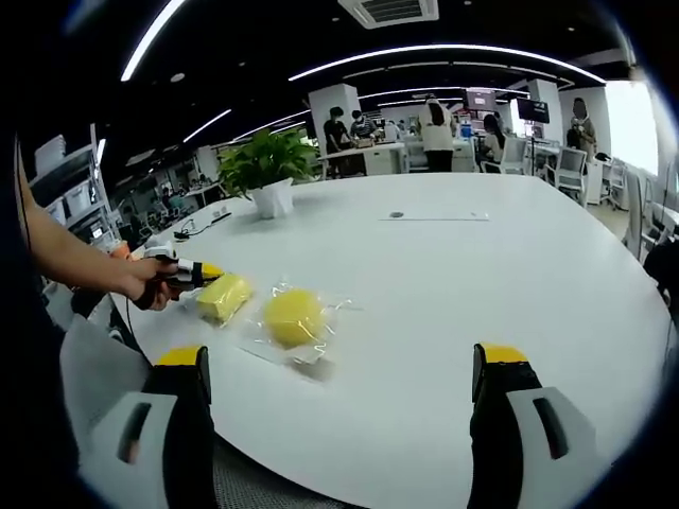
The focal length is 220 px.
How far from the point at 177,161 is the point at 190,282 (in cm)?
651.9

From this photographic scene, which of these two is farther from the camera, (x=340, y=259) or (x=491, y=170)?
(x=491, y=170)

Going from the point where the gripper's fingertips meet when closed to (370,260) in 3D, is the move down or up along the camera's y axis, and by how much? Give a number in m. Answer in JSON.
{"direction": "up", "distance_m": 0.036}

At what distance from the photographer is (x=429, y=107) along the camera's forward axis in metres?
2.08

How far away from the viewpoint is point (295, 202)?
945 mm

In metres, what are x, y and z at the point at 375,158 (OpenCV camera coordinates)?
(0.487, -1.337, 3.037)

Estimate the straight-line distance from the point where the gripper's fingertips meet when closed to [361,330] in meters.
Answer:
0.16

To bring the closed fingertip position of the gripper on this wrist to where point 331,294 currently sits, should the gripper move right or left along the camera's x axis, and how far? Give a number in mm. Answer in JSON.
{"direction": "left", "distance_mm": 27}

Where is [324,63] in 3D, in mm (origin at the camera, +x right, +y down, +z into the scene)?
(-319, -3434, 3018)

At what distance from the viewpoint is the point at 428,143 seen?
2.27m

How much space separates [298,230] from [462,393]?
567 millimetres

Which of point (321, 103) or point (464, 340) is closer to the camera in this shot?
point (464, 340)

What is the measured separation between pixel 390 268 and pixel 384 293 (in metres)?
0.07

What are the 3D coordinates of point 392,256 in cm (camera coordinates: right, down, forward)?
(9.7, 1.1, 42.1)

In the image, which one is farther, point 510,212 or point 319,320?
point 510,212

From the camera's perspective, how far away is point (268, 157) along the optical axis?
663mm

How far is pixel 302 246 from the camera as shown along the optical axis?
0.54 meters

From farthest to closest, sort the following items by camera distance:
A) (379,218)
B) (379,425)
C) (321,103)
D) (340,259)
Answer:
1. (321,103)
2. (379,218)
3. (340,259)
4. (379,425)

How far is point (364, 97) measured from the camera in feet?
17.03

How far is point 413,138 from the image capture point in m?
2.88

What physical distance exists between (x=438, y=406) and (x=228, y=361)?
272 millimetres

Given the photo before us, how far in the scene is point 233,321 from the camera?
333 mm

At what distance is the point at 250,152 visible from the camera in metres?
0.65

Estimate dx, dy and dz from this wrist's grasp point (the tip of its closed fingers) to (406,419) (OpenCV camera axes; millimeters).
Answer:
(51, 106, 34)

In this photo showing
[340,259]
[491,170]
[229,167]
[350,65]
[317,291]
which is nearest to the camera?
[317,291]

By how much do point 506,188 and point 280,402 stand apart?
36.39 inches

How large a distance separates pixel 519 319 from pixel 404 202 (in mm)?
527
